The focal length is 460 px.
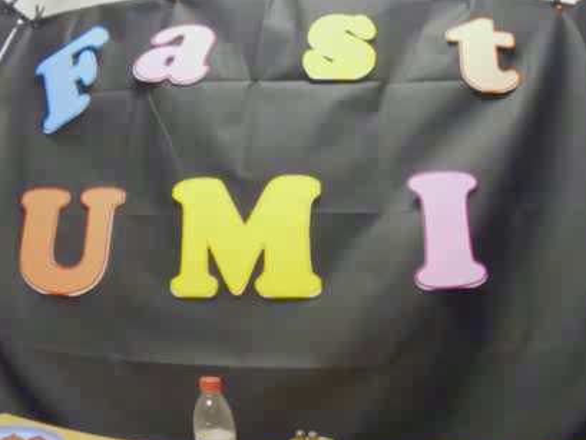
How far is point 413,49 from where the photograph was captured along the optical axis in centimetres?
115.2

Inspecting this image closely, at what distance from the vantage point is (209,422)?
617 millimetres

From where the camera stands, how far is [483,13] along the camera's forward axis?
1135mm

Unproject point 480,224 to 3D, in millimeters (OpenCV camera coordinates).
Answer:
(427, 9, 998)

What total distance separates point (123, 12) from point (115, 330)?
1095 millimetres

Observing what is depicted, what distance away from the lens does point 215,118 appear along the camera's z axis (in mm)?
1166

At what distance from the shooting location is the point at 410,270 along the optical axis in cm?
101.1

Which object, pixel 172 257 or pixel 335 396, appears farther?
pixel 172 257

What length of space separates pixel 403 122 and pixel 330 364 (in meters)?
0.685

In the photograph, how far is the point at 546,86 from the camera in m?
1.026

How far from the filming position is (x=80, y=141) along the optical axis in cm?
119.5

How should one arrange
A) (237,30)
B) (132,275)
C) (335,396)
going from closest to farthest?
(335,396) < (132,275) < (237,30)

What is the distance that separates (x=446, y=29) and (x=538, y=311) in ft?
2.970

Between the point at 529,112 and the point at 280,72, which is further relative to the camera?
the point at 280,72

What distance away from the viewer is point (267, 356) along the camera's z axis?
1.006 m

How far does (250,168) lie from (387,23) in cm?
60.5

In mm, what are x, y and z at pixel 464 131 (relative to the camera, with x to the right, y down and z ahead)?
(411, -257, 1064)

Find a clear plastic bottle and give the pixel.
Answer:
(212, 432)
